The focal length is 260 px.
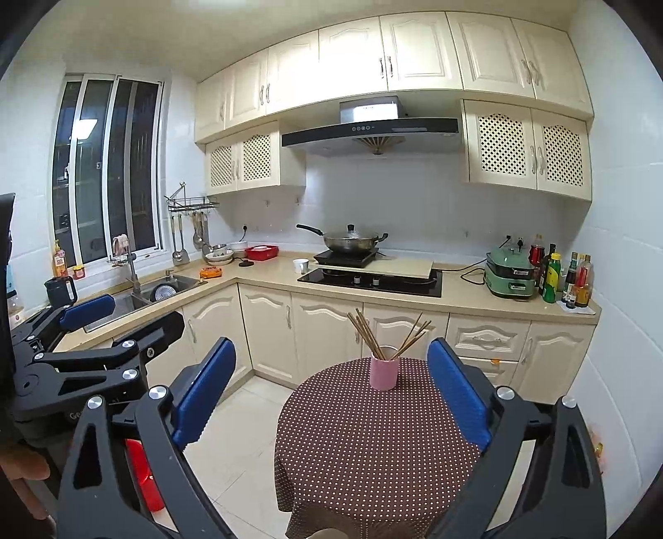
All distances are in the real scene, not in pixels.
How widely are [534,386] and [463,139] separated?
4.197 ft

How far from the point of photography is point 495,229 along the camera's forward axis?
50.83 inches

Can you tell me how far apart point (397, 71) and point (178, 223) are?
169.8cm

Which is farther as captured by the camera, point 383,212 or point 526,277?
point 383,212

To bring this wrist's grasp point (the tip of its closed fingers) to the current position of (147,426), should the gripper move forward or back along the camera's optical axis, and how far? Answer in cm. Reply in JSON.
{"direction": "back", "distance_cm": 7.7}

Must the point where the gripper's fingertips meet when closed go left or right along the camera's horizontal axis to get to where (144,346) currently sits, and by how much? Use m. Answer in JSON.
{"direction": "left", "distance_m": 0.094}

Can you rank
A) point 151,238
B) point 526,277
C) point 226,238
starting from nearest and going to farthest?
point 526,277 < point 151,238 < point 226,238

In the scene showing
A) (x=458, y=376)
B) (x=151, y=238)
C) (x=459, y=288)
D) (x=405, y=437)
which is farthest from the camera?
(x=151, y=238)

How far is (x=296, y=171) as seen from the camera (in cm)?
162.8

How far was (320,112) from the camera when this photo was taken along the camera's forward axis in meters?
1.276

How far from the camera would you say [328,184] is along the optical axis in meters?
1.697

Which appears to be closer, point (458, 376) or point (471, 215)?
point (458, 376)

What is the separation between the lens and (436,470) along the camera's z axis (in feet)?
1.233

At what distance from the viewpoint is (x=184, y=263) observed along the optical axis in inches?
65.60

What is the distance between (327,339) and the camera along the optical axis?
1319mm

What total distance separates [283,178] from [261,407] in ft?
4.736

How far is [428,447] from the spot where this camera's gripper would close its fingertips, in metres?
0.525

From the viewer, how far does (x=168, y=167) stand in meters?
1.448

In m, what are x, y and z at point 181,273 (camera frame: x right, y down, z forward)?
(-1.025, 0.018, 1.549)

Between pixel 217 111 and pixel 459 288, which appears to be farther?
pixel 217 111

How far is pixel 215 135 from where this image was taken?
1.540m

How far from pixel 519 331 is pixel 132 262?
204.9 cm

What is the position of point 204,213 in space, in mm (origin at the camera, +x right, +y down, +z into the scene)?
(-996, -449, 1805)

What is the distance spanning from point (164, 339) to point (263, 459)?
132.3 cm

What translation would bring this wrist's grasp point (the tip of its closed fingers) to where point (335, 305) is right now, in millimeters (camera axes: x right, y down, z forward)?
(22, 133, 1109)

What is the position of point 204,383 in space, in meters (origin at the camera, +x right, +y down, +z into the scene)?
(-0.051, 0.046, 0.088)

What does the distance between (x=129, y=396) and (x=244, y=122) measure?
1.709 m
